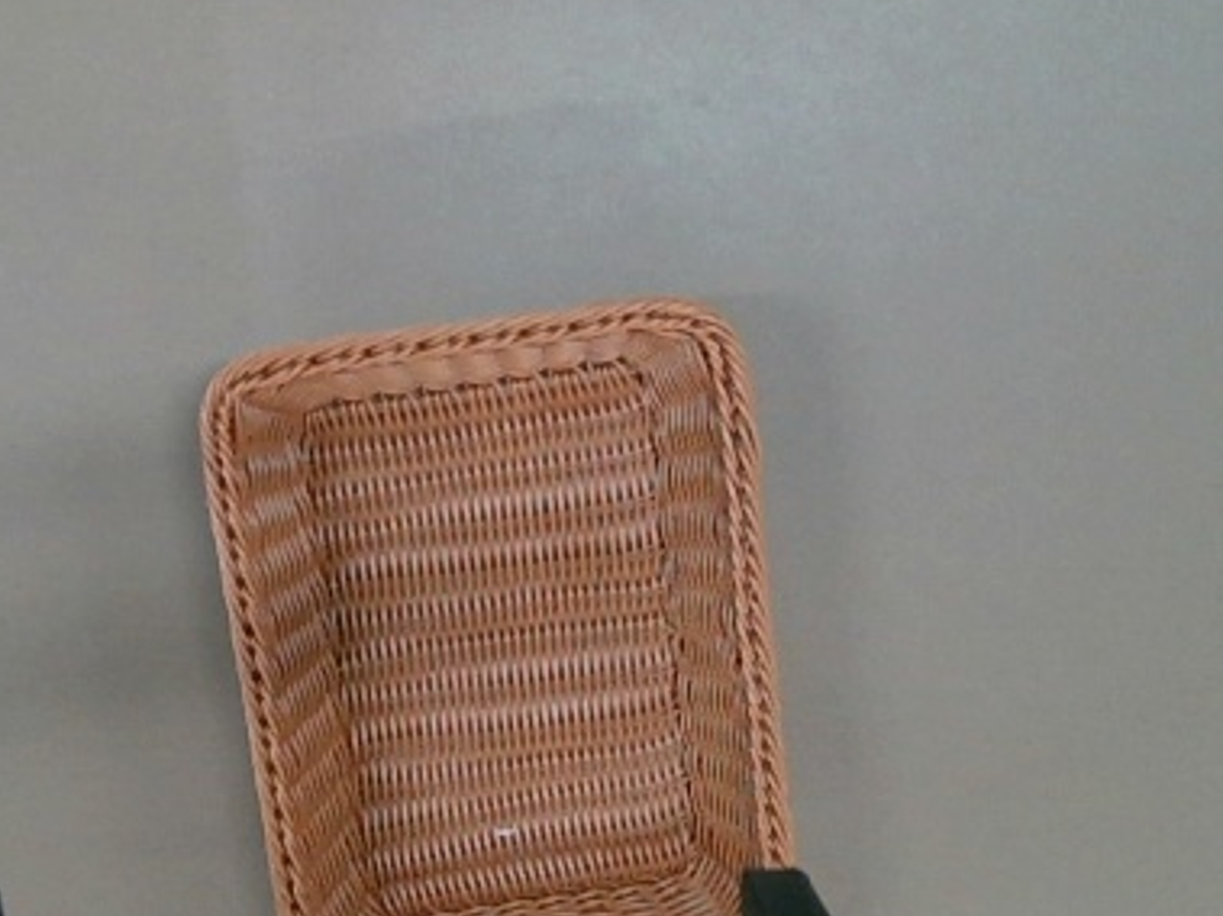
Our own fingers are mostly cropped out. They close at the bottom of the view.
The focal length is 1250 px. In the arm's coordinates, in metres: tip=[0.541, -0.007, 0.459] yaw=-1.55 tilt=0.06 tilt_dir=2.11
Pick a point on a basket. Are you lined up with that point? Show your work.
Basket: at (482, 340)
Spot straight below the gripper: (476, 425)
Error right in the image: about 0.004 m
Error up in the image: about 0.044 m
Image right, in the arm's axes = (cos(yaw), sin(yaw)) = (cos(-1.55), sin(-1.55)) = (0.021, -1.000)
Image up, in the arm's axes = (-sin(yaw), cos(yaw)) = (1.000, 0.021)
Move = error right * image right + error up * image up = 0.004 * (0.021, -1.000) + 0.044 * (1.000, 0.021) = (0.044, -0.003) m
Goal = tip + move = (0.541, -0.007) + (0.044, -0.003) = (0.585, -0.010) m
Length of the move = sqrt(0.044^2 + (-0.003)^2) = 0.044 m
Lined up (within 0.02 m)? 0.044 >= 0.02, so no
